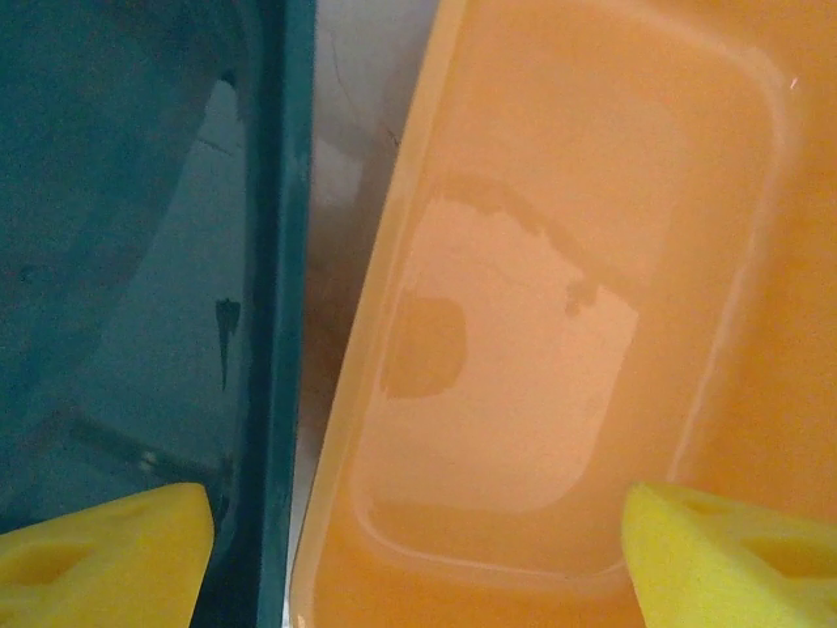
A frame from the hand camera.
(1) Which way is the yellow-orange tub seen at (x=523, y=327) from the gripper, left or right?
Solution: right
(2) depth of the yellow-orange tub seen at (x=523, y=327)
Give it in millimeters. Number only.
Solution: 190
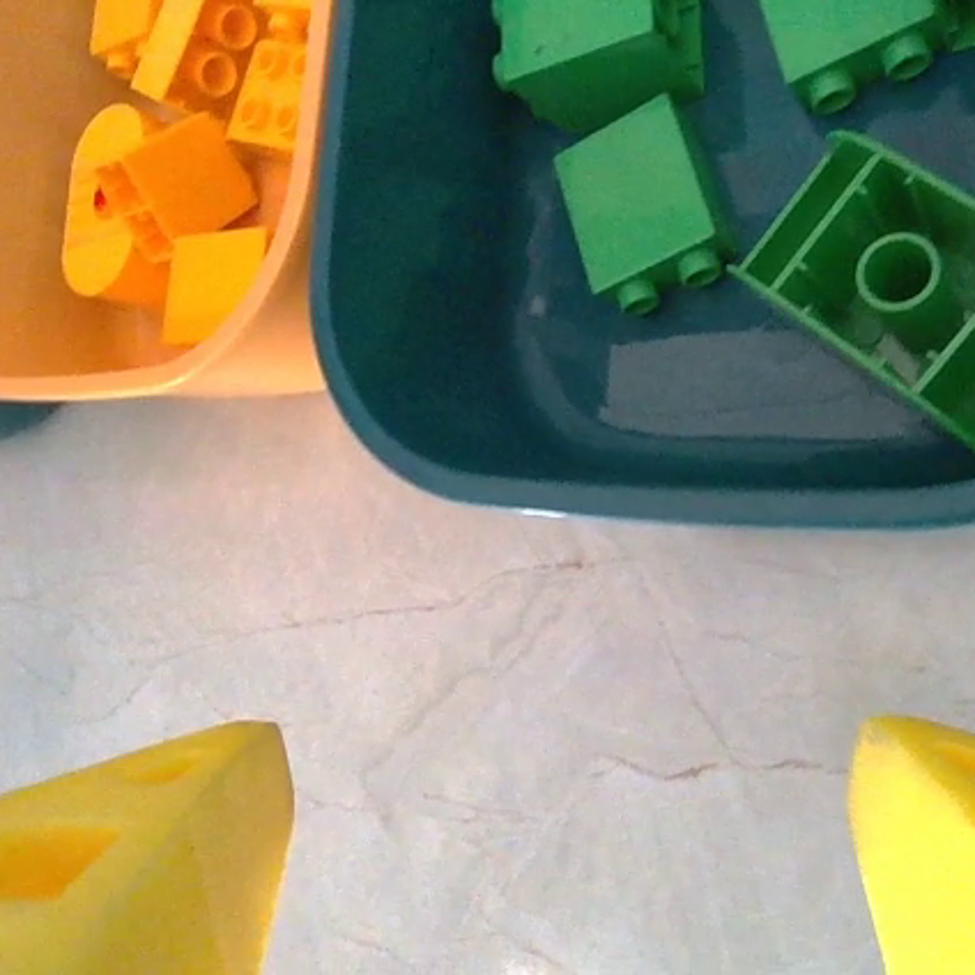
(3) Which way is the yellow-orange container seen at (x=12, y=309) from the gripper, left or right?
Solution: left
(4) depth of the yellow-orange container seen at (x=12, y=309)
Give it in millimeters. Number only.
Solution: 284
